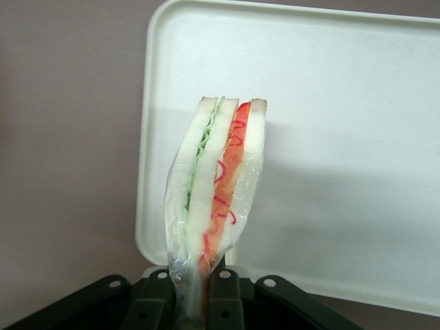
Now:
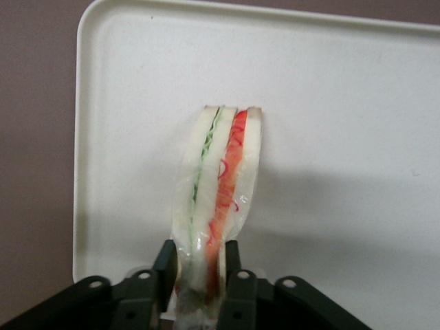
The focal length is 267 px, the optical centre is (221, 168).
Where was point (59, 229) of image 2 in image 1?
[124, 196]
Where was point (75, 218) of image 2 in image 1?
[140, 187]
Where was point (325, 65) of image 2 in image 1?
[361, 57]
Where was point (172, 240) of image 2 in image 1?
on the gripper
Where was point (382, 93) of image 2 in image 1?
[413, 82]
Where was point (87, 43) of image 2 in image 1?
[155, 39]
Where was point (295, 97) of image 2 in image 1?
[333, 86]
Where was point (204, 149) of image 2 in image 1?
moved
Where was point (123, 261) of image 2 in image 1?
hidden
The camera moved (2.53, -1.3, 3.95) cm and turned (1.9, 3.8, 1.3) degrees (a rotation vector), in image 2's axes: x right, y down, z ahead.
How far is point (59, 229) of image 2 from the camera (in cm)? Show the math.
Match in image 1: (124, 196)
Lens distortion: small
Without the rotation = (124, 196) rotated by (-1.9, -3.8, -1.3) degrees = (104, 208)
Disparity in x = 104 − 59 = 45 px
Pixels from centre = 104 − 221 = -117 px
Depth = (focal length × move right − pixels from centre × move ahead) ÷ disparity = (267 × 2.53 − (-117) × 3.95) ÷ 45 = (675.51 − (-462.15)) ÷ 45 = 1137.66 ÷ 45 = 25.3 cm
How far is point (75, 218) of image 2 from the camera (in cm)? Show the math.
Match in image 1: (140, 187)
Lens distortion: small
Without the rotation = (140, 187) rotated by (-1.9, -3.8, -1.3) degrees = (121, 199)
Disparity in x = 121 − 75 = 46 px
Pixels from centre = 121 − 221 = -100 px
Depth = (focal length × move right − pixels from centre × move ahead) ÷ disparity = (267 × 2.53 − (-100) × 3.95) ÷ 46 = (675.51 − (-395)) ÷ 46 = 1070.51 ÷ 46 = 23.3 cm
